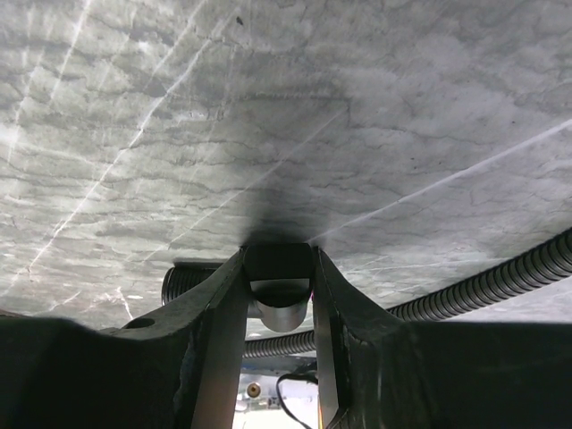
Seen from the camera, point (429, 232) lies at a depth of 5.2 inches.
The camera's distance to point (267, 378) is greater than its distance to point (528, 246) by 13.6 inches.
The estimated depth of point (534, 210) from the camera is 4.6 inches.
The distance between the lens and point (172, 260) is 6.2 inches.
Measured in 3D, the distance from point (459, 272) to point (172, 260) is 5.2 inches.
